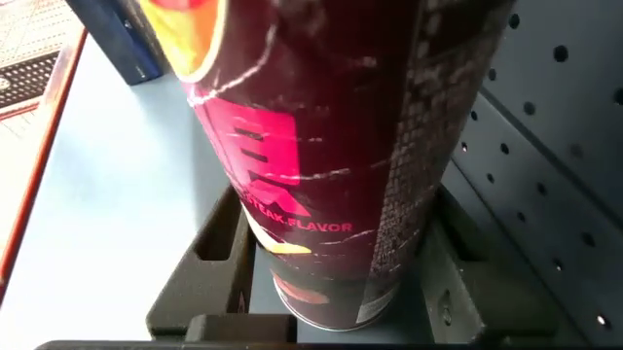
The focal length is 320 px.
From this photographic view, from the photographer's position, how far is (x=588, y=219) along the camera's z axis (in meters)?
0.118

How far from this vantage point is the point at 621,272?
0.369 feet

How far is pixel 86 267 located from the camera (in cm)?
19.9

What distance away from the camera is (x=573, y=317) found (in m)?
0.141

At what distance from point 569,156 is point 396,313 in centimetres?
10.3

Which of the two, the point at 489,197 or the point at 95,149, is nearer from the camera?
the point at 489,197

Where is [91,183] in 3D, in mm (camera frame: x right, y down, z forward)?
(-165, 6, 238)

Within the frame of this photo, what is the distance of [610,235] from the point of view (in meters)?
0.112

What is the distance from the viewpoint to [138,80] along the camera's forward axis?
0.970 ft

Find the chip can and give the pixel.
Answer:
[321,126]

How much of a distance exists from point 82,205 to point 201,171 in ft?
0.287

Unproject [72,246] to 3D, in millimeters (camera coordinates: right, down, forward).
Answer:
(-157, 47, 208)

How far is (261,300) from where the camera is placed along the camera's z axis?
0.174 meters

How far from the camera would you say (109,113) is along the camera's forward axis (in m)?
0.281

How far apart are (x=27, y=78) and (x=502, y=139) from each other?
2.228 ft

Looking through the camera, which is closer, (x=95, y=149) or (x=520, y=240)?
(x=520, y=240)

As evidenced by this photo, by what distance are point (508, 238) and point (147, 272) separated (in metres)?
0.208
